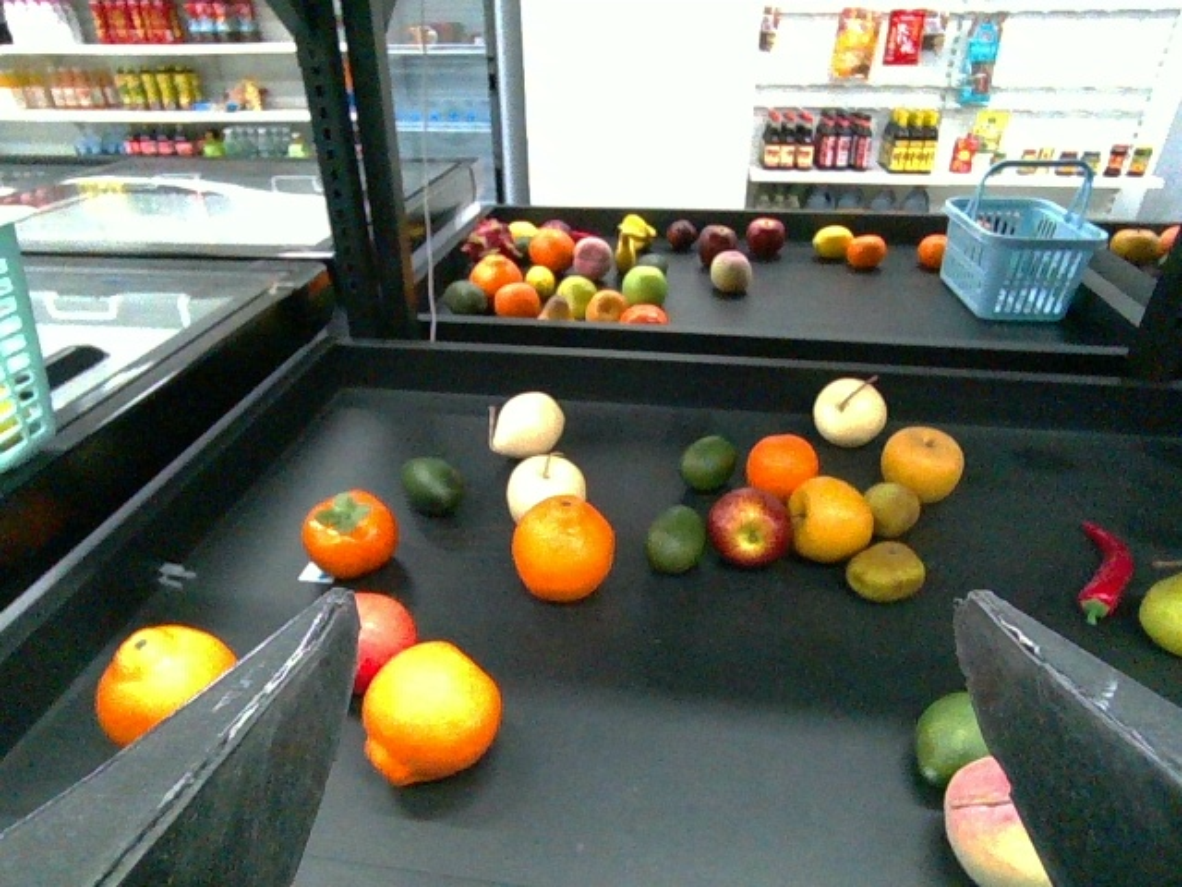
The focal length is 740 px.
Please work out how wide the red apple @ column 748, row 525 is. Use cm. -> around 8.2 cm
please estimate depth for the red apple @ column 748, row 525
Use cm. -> around 72.6 cm
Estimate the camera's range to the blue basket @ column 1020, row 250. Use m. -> around 1.459 m
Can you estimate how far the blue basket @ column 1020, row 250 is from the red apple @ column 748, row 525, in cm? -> around 112.2 cm
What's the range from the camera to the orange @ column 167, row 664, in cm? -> around 53.3 cm
